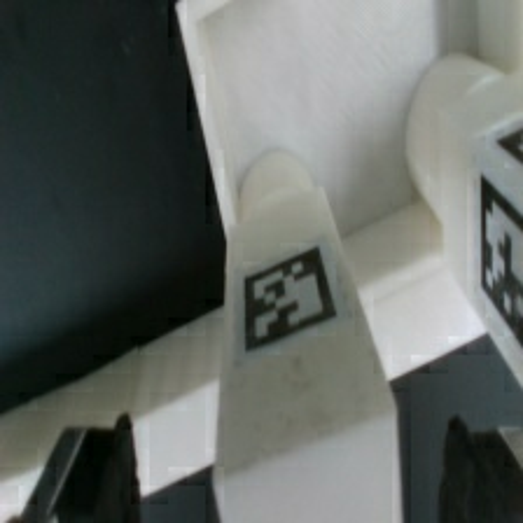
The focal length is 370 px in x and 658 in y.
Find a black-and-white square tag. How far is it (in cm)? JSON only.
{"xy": [293, 295], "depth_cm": 8.9}
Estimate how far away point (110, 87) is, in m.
0.135
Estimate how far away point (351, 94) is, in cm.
14.2
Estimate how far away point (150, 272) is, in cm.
15.3
